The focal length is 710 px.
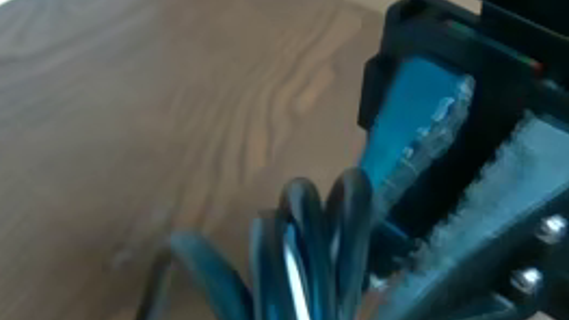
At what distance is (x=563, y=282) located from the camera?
0.20 m

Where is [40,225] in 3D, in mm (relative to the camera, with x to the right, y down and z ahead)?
(-188, 51, 549)

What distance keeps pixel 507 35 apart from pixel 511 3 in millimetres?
31

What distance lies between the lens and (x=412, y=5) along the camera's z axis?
0.695 ft

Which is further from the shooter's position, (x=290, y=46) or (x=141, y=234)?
(x=290, y=46)

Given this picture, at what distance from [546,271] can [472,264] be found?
0.111ft

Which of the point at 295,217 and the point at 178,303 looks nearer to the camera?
the point at 295,217

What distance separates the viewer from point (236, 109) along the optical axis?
28.07 inches

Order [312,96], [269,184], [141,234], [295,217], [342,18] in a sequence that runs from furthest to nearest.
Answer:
[342,18] > [312,96] > [269,184] > [141,234] > [295,217]

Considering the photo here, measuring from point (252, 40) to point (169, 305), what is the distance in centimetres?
39.7

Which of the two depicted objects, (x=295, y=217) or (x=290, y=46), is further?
(x=290, y=46)

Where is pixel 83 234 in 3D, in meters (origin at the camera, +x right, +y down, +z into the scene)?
(-0.155, 0.058, 0.550)

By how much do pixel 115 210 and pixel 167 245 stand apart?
5.5cm

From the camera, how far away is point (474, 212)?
0.542 ft

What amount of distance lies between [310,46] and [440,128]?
66.5 cm

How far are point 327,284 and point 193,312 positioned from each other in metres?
0.44

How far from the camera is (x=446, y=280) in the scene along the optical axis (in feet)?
0.54

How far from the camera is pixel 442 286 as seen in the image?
165 millimetres

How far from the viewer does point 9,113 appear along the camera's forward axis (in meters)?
0.64

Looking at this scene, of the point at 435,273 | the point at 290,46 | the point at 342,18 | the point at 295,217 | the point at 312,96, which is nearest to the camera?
the point at 295,217

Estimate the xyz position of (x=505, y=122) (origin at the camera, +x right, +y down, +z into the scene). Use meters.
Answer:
(0.060, -0.010, 0.188)

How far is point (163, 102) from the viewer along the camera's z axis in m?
0.70

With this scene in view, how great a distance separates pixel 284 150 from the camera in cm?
67.8
